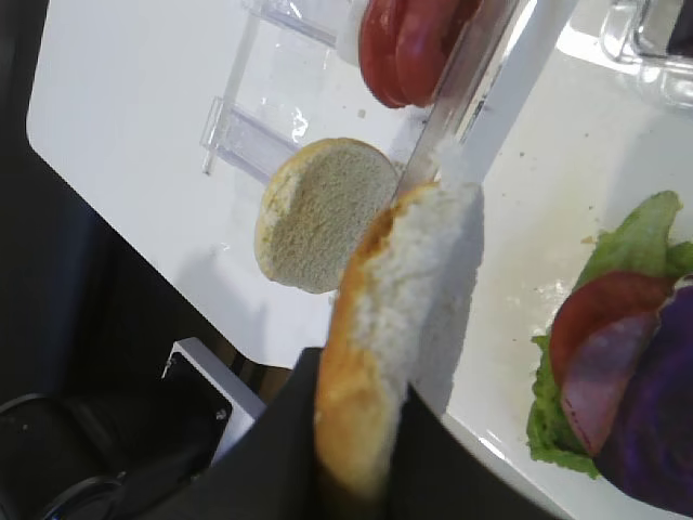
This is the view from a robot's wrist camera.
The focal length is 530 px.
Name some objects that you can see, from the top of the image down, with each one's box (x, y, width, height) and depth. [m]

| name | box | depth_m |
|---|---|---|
| clear plastic holder | [600, 0, 93, 108] | 0.228 |
| red tomato slice | [359, 0, 50, 108] | 0.234 |
| clear plastic holder | [201, 0, 318, 193] | 0.375 |
| clear plastic container | [201, 0, 318, 191] | 0.344 |
| red tomato slice | [395, 0, 84, 107] | 0.237 |
| red tomato | [359, 0, 121, 107] | 0.237 |
| green lettuce leaf | [526, 191, 167, 287] | 0.207 |
| red tomato slice | [549, 272, 126, 116] | 0.202 |
| purple cabbage | [594, 276, 99, 241] | 0.189 |
| pink ham slice | [561, 312, 97, 144] | 0.199 |

